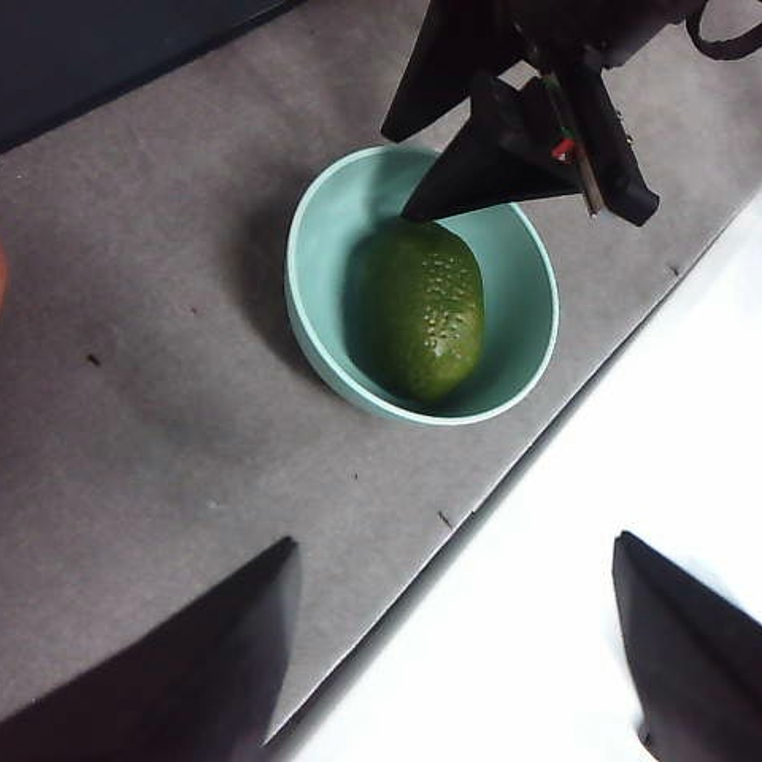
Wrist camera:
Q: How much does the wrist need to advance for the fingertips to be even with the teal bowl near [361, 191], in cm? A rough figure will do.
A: The teal bowl near [361, 191] lies ahead of the gripper tips, along the gripper axis, by 22 cm.
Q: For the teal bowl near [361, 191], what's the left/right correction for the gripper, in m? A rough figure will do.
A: To line the gripper up with the teal bowl near [361, 191], it needs to move 0.04 m left.
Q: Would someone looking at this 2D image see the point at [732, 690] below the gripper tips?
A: Yes.
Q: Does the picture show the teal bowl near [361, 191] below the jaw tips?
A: No.
